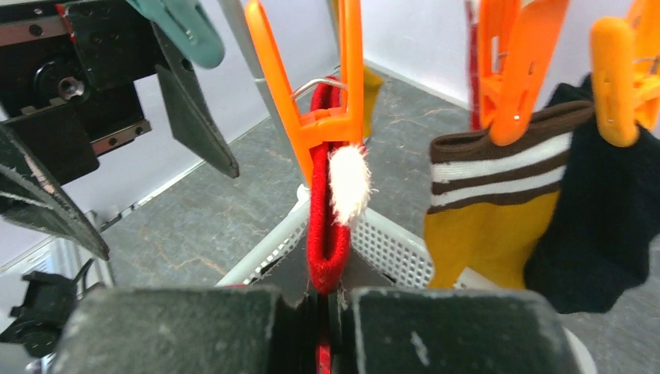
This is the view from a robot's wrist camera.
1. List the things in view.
Orange clips, socks, white basket, robot grippers, grey floor
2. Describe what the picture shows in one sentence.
Socks and other knitted items hang from orange clips above a white basket, with a black gripper at the red fabric in front and another robot gripper on the left.
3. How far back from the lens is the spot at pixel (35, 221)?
19 centimetres.
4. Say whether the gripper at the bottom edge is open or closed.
Nearly closed
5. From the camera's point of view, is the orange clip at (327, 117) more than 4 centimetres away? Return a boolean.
True
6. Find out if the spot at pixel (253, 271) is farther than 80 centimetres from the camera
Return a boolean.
False
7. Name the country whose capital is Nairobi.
Kenya
